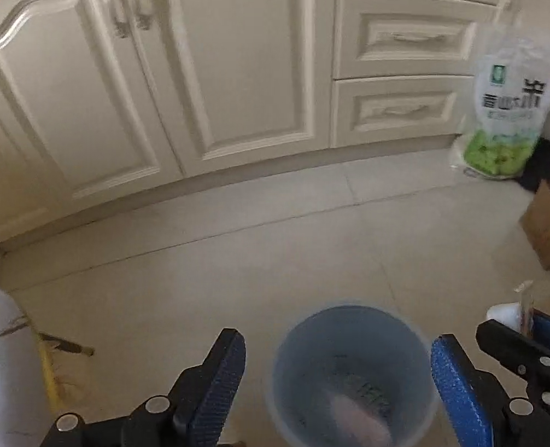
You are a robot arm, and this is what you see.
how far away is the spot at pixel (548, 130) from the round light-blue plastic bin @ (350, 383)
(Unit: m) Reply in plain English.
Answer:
distance from the round light-blue plastic bin @ (350, 383) to the spot at pixel (548, 130) is roughly 1.128m
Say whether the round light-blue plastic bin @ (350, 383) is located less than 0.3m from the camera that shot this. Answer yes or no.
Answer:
No.
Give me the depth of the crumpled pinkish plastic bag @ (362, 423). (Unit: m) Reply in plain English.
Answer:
The crumpled pinkish plastic bag @ (362, 423) is at a depth of 0.577m.
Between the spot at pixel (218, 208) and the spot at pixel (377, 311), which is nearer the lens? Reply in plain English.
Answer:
In the comparison between the spot at pixel (377, 311) and the spot at pixel (218, 208), the closer to the camera is the spot at pixel (377, 311).
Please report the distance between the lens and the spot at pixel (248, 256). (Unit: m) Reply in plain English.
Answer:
The spot at pixel (248, 256) sits 0.872m from the camera.
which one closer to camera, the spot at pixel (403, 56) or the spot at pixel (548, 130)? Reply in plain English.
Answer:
When the spot at pixel (403, 56) and the spot at pixel (548, 130) are compared by distance to the camera, the closer is the spot at pixel (403, 56).
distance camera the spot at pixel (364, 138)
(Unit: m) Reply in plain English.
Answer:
The distance between the lens and the spot at pixel (364, 138) is 0.916m.
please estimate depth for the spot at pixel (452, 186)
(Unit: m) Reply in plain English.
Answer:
Along the camera's viewing axis, the spot at pixel (452, 186) is 0.944m out.
